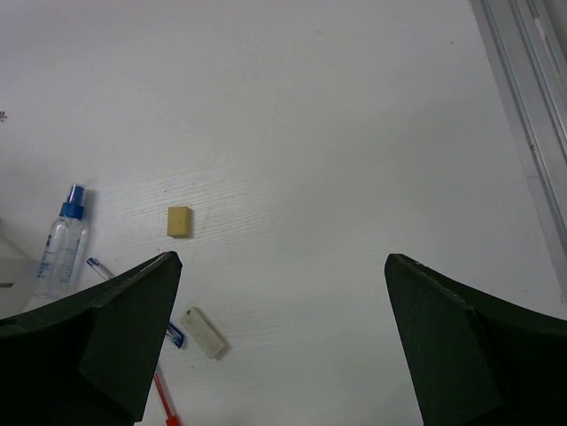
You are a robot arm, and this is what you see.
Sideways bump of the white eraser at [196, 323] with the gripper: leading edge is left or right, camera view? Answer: left
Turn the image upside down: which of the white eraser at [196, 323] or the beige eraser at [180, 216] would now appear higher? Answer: the white eraser
